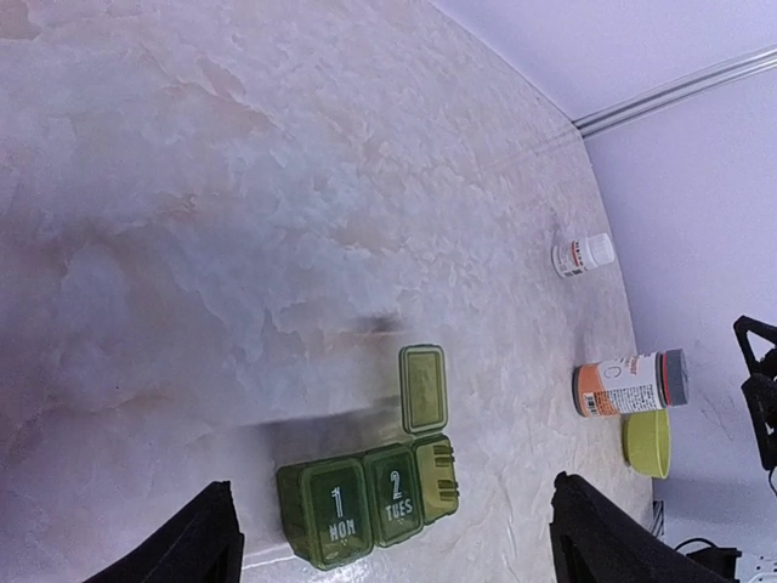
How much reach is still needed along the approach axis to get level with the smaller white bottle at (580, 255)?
approx. 30.1 centimetres
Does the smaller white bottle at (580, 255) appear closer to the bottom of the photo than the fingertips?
no
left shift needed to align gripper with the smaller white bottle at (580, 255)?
no
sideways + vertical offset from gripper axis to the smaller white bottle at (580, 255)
18.6 centimetres right, then 5.2 centimetres down
